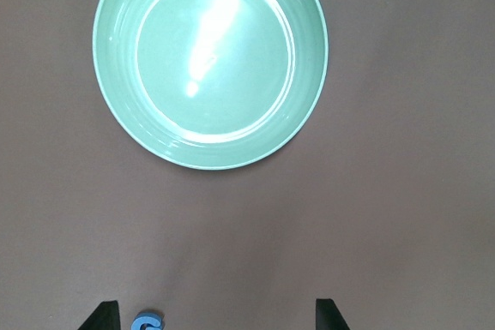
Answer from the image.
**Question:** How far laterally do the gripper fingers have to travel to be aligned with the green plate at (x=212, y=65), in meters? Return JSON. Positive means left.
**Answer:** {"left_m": 0.013}

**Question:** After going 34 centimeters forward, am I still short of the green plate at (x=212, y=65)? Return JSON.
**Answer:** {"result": false}

